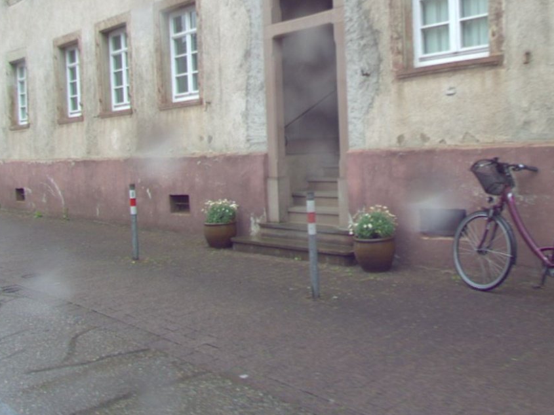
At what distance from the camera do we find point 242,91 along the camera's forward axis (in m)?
8.94

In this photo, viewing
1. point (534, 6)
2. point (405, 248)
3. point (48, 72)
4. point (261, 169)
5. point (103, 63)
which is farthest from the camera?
point (48, 72)

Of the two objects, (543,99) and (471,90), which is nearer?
(543,99)

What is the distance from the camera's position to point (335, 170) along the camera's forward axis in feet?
30.2

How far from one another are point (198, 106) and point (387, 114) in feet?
12.2

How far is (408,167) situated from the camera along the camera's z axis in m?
6.79

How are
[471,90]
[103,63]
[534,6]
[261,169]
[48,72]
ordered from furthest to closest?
[48,72]
[103,63]
[261,169]
[471,90]
[534,6]

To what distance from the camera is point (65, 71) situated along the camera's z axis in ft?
45.0

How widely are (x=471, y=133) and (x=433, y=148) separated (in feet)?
1.45

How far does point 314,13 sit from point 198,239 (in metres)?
3.69

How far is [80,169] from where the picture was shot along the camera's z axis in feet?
42.3

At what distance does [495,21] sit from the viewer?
601 cm

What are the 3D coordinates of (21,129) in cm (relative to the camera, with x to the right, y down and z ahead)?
(-587, -175, 1538)

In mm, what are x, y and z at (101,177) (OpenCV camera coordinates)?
(-3188, -548, 12195)

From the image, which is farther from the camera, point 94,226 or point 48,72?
point 48,72

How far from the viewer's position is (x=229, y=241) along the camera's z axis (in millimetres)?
8861

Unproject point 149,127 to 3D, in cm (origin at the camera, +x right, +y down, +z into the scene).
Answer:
(-211, -130, 1094)

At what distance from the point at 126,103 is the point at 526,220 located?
8.24 meters

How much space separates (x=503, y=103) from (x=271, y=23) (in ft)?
11.7

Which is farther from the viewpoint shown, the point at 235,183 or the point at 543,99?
the point at 235,183

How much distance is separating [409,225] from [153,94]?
18.2ft

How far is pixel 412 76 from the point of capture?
22.1 feet

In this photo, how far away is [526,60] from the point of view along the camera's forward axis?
574 centimetres
